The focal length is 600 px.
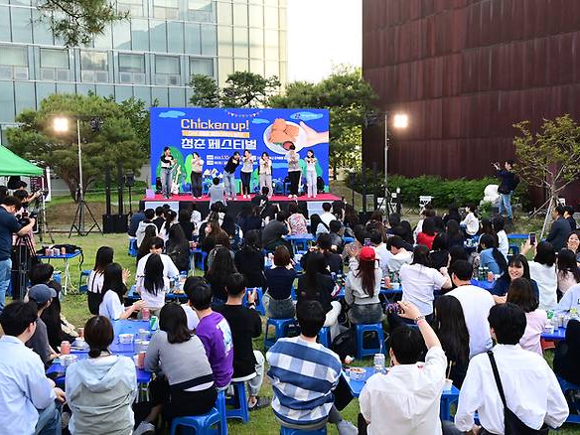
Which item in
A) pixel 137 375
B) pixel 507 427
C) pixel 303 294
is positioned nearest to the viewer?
pixel 507 427

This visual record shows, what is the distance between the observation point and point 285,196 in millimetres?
19864

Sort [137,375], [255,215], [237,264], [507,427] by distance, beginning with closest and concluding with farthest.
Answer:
[507,427] < [137,375] < [237,264] < [255,215]

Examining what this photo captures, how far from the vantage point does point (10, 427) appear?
367cm

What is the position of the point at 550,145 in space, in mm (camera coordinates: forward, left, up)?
(16292, -7078, 1955)

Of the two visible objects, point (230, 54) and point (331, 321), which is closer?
point (331, 321)

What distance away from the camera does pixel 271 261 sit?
8896mm

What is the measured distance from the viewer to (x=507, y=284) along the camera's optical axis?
20.5ft

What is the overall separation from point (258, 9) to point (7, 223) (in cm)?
3163

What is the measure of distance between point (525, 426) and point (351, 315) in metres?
3.27

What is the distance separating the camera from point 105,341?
3.88 m

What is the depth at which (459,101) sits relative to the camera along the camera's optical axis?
76.8 ft

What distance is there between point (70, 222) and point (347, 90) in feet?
41.8

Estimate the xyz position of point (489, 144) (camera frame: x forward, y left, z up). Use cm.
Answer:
(2223, -736, 270)

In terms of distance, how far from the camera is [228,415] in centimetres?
517

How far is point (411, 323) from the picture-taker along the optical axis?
6600 mm

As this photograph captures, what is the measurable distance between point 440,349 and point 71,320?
20.4 ft

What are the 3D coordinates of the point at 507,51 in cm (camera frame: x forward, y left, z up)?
(2125, -768, 588)

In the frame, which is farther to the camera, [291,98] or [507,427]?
[291,98]

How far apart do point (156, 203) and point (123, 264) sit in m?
6.17

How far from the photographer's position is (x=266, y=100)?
99.2 feet

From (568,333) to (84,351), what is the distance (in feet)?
12.8

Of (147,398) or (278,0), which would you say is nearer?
(147,398)
